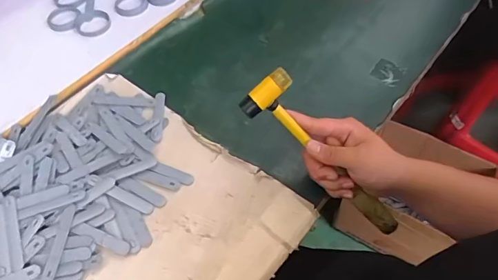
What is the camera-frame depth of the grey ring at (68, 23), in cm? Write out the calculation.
Edge pixels: (47, 18), (77, 18)
Physical size across the line of sight: about 5.3 cm
Size in pixels = 77 - 47 = 30 px
Focal length: about 390 px
Depth = focal length * physical size / size in pixels = 390 * 5.3 / 30 = 68.9 cm
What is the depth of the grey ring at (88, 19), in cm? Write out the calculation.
Edge pixels: (74, 23), (110, 23)
Physical size across the line of sight: about 6.4 cm
Size in pixels = 110 - 74 = 36 px
Depth = focal length * physical size / size in pixels = 390 * 6.4 / 36 = 69.3 cm
